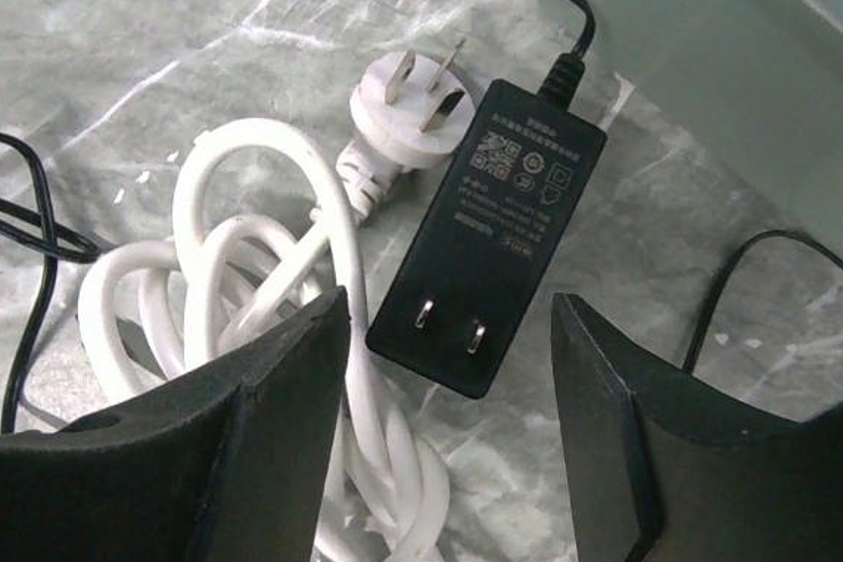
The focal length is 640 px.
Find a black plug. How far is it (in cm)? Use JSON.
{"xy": [522, 164], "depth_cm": 15.7}
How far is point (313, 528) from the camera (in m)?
0.116
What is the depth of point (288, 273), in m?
0.172
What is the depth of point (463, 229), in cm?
15.5
